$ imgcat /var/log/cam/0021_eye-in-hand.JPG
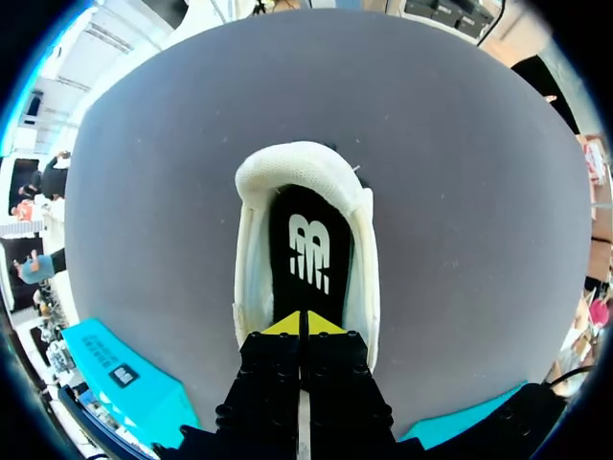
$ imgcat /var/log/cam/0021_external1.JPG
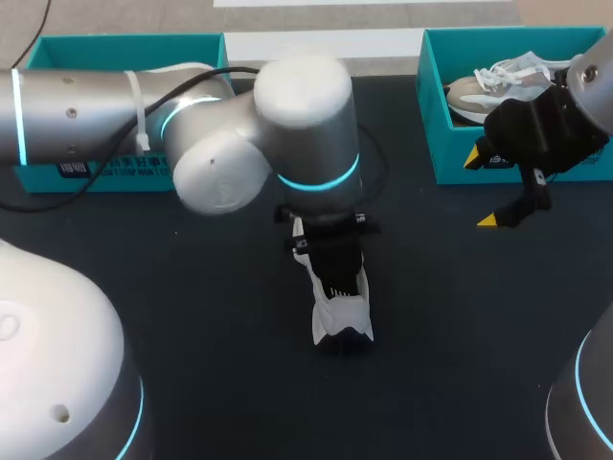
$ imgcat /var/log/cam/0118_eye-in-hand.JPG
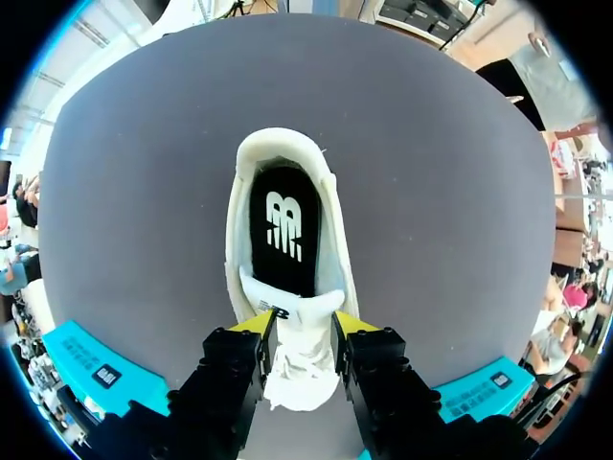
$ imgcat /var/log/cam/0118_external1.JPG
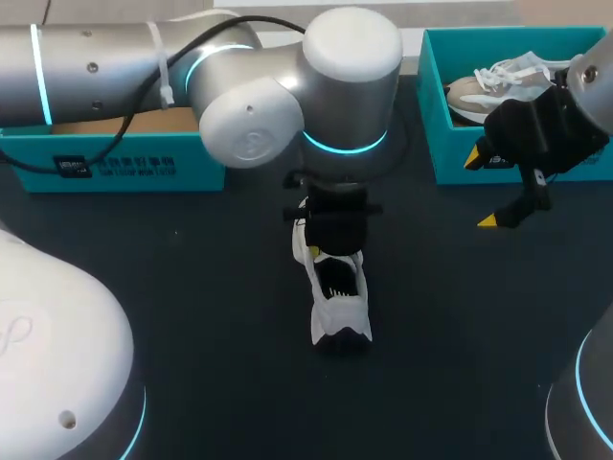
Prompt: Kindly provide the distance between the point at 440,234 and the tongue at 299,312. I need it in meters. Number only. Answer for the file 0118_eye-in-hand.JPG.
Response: 0.208

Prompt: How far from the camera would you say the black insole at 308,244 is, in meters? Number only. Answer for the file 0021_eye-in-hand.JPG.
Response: 0.141

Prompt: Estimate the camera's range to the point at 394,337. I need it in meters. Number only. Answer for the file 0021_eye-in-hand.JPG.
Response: 0.180

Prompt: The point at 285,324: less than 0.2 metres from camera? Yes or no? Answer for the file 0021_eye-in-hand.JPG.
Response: yes

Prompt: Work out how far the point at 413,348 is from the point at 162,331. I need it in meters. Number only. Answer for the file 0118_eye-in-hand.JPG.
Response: 0.366

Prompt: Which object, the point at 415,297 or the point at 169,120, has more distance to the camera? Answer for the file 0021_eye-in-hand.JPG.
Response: point at 169,120

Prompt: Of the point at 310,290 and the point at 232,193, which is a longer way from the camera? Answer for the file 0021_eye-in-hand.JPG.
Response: point at 232,193

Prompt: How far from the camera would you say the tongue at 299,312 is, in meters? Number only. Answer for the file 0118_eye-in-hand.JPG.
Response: 0.114

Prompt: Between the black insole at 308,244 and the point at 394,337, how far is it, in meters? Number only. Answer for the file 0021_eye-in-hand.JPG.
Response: 0.143

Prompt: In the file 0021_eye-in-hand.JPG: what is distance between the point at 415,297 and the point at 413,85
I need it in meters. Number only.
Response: 0.231

